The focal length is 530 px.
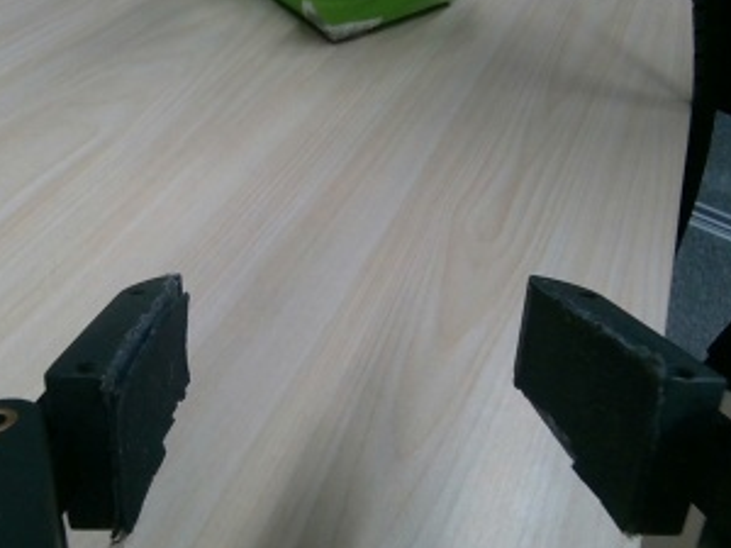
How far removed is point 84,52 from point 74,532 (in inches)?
8.55

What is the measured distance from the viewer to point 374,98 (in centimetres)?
25.6

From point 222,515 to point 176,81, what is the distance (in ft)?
0.624

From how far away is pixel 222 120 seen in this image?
8.93 inches

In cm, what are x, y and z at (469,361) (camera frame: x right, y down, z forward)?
(3.3, 2.9, 17.8)

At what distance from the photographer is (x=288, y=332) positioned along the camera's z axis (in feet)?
0.563

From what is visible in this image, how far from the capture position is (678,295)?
1.124 m

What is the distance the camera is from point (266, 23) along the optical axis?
0.279 metres

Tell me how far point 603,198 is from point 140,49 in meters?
0.225

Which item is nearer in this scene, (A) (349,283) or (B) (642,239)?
(A) (349,283)

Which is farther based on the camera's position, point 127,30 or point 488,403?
point 127,30

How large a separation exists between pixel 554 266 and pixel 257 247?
4.46 inches

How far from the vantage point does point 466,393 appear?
0.171 meters

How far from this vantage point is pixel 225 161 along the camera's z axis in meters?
0.212

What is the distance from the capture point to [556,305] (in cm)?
9.4

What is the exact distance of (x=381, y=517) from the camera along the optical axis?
144mm

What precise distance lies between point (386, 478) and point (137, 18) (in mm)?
253

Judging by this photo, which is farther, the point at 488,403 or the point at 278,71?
the point at 278,71

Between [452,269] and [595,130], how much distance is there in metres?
0.127

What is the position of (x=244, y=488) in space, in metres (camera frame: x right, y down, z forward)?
(-0.033, 0.058, 0.141)

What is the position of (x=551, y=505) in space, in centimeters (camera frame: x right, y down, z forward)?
(5.2, 6.6, 15.5)

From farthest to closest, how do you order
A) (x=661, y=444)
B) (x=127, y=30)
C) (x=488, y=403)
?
(x=127, y=30)
(x=488, y=403)
(x=661, y=444)

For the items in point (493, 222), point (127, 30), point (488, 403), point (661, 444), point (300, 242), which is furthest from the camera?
point (127, 30)
